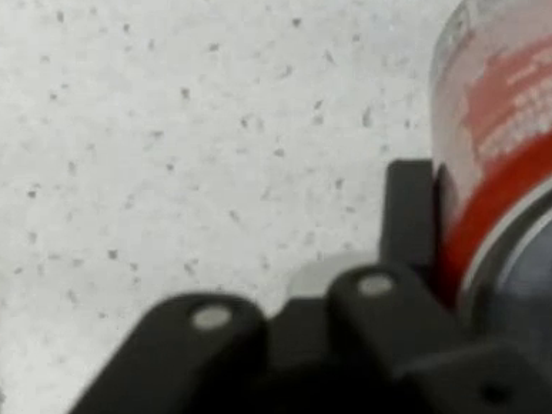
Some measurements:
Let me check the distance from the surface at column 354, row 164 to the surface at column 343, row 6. It comes to 1.7 inches.
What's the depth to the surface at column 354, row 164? I'd estimate 10.8 inches.
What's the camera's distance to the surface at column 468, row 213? Looks like 5.4 inches.
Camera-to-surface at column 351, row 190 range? 10.9 inches from the camera.
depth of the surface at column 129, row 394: I'd estimate 4.3 inches.
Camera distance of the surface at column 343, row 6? Its depth is about 10.0 inches.
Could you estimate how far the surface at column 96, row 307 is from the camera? Looks like 12.2 inches.
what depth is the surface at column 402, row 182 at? That's 6.4 inches.
